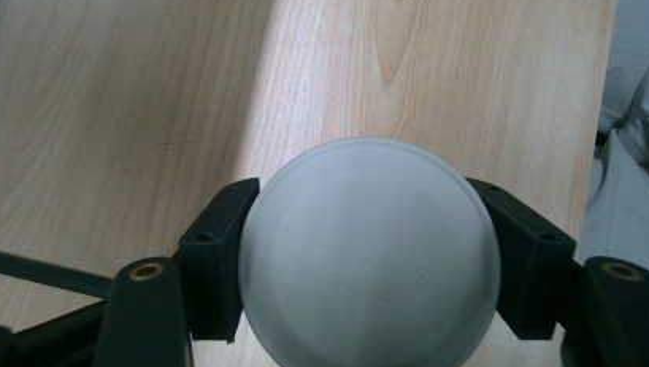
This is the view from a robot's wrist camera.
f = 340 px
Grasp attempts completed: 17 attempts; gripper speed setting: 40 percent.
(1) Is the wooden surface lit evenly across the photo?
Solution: No, part of the wooden surface on the left is in shadow, while the area beside it is brighter.
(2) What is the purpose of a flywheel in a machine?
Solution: A flywheel stores rotational energy and helps to keep the machine's speed steady.
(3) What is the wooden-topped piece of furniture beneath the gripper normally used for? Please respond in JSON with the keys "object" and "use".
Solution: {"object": "table", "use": "providing a flat surface on which to place items or carry out work"}
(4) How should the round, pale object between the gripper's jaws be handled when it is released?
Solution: It should be lowered until it is steadily supported before the jaws are opened gently.
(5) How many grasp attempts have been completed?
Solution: A total of 17 grasp attempts have been completed.
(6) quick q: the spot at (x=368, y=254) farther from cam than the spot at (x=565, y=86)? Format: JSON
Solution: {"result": false}
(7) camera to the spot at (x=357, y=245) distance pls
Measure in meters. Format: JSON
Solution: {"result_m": 0.081}
